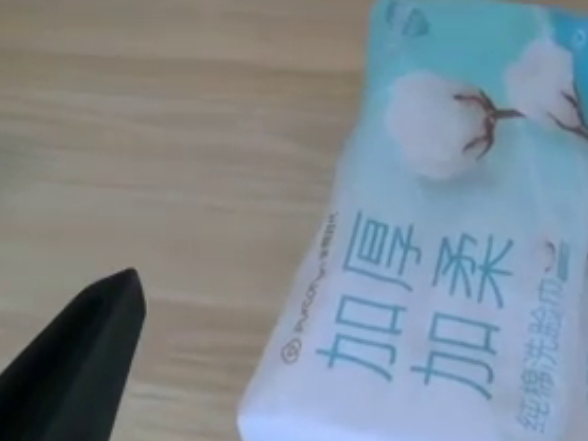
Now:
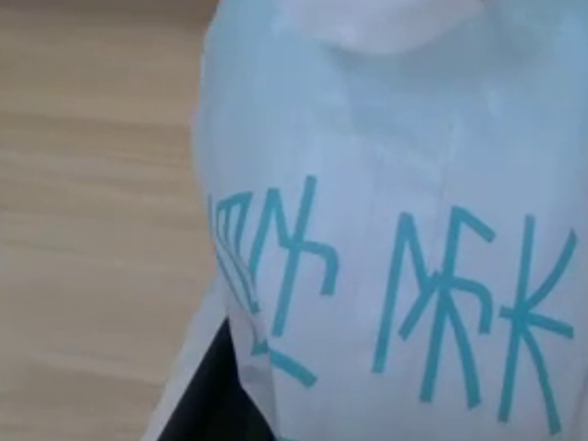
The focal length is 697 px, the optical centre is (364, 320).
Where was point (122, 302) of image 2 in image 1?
[171, 233]
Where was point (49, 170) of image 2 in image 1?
[92, 108]
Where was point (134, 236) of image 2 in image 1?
[178, 170]
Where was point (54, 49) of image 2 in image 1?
out of view
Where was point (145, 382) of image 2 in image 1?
[199, 307]
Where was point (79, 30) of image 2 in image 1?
out of view
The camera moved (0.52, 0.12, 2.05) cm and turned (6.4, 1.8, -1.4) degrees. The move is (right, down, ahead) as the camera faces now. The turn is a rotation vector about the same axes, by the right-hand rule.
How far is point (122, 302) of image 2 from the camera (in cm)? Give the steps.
In image 1: (171, 233)
Lens distortion: small
Without the rotation = (171, 233) rotated by (-6.4, -1.8, 1.4) degrees = (150, 306)
Parallax in x = 150 - 122 = 28 px
Pixels from centre = 150 - 364 = -214 px
Depth = (focal length * move right - pixels from centre * move ahead) / parallax = (697 * 0.52 - (-214) * 2.05) / 28 = (362.44 - (-438.7)) / 28 = 801.14 / 28 = 28.6 cm
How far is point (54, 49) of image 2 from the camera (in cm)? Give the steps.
In image 1: out of view, so can't triangulate
Depth by eye ~ 37.9 cm
